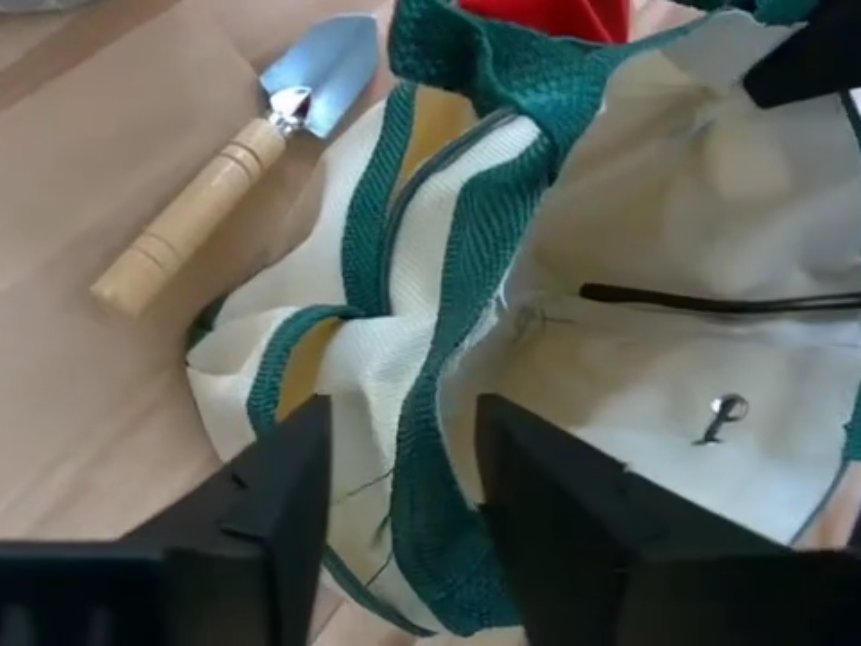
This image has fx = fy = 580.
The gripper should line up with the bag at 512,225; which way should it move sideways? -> right
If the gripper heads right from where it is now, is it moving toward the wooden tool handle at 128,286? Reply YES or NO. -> NO
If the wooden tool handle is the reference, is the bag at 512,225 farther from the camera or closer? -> closer
